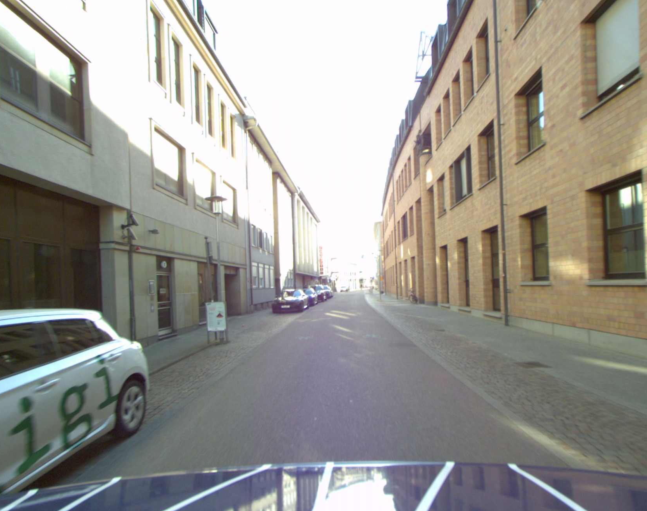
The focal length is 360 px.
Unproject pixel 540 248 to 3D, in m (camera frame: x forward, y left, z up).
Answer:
(10.32, -6.35, 0.18)

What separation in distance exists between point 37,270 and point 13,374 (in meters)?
5.87

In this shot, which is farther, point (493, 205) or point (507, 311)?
point (493, 205)

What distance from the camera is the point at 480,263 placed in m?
13.9

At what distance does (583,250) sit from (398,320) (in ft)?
27.6

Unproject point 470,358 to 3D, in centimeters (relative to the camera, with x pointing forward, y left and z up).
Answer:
(782, -333, -235)

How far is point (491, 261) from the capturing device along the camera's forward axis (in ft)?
45.1

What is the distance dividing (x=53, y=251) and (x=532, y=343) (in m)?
11.8

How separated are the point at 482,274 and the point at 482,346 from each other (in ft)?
17.1

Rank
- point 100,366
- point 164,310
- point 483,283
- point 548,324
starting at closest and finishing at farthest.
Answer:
point 100,366
point 548,324
point 164,310
point 483,283

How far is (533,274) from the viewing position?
10713 mm

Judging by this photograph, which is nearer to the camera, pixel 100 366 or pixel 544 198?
pixel 100 366

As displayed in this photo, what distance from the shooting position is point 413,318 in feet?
54.6

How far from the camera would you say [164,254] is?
12097 millimetres

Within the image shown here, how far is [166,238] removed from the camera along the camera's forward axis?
12.3 m

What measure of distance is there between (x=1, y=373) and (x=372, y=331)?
10.4 meters

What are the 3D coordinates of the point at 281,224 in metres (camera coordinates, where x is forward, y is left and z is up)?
(31.62, 3.68, 2.66)

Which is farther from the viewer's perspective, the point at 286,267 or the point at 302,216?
the point at 302,216

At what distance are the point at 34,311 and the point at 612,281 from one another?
12329mm

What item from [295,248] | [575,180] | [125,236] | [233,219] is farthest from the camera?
[295,248]

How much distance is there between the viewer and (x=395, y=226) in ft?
112

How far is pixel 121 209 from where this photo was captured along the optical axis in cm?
990

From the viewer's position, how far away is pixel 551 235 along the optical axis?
916 cm
